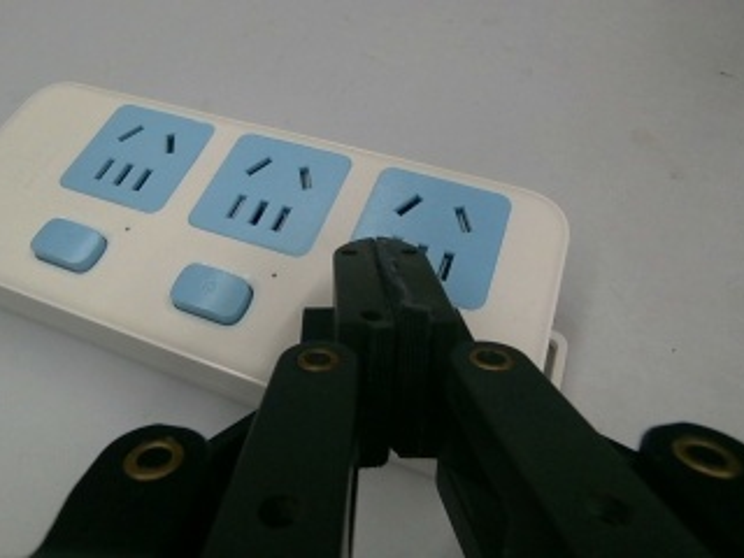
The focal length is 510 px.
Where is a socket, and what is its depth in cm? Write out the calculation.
Location: (426, 210)
Endpoints: (360, 217), (497, 255)
Size in pixels = √((497 - 360)² + (255 - 217)²) = 142 px
Physical size ≈ 3.4 cm
Depth = focal length · physical size / size in pixels = 510 · 3.4 / 142 = 12.2 cm
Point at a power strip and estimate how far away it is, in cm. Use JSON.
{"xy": [145, 219], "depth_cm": 13.1}
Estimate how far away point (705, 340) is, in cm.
13.2
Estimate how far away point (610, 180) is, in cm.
16.1
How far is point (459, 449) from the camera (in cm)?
7.3
